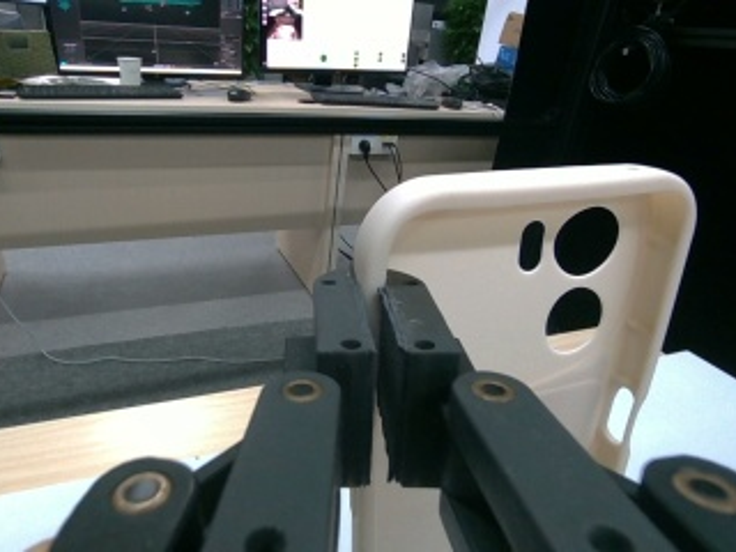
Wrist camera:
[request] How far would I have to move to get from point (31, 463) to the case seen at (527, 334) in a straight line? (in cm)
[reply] 41.7
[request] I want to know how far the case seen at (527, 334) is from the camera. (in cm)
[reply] 18.0
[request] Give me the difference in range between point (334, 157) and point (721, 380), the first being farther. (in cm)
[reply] 104.6
